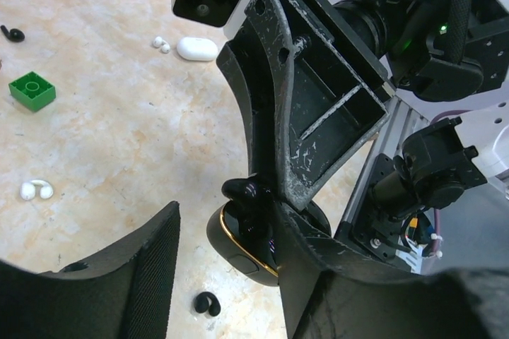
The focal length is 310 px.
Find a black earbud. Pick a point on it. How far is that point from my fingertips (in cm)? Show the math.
Where the fingertips would meet: pixel (226, 209), depth ≈ 14.9 cm
Black earbud: pixel (206, 296), depth ≈ 30.1 cm
Forward = object depth − fingertip depth = 30.1 − 14.9 = 15.2 cm
Right of the fingertips ≈ -2.1 cm
Down from the fingertips ≈ 10.7 cm
Total distance = √(forward² + right² + down²) = √(15.2² + (-2.1)² + 10.7²) = 18.7 cm
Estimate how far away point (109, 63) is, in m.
0.421
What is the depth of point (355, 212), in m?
0.439
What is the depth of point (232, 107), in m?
0.465
